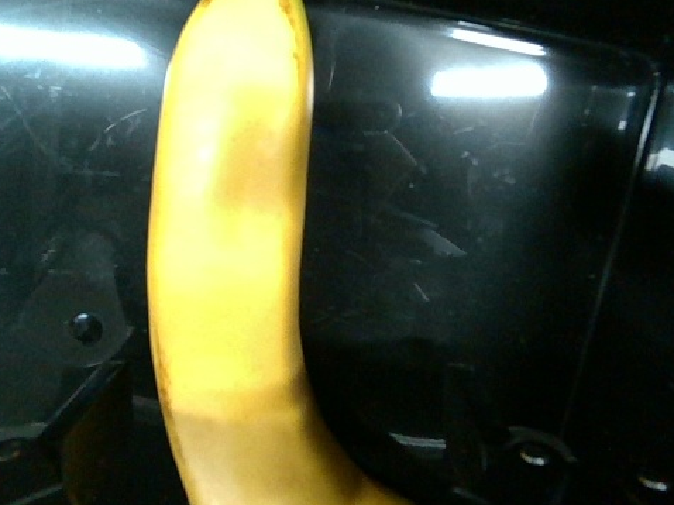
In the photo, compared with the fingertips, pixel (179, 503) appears lower.
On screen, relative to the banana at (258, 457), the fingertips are higher.
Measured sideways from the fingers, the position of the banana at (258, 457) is 4 millimetres left.
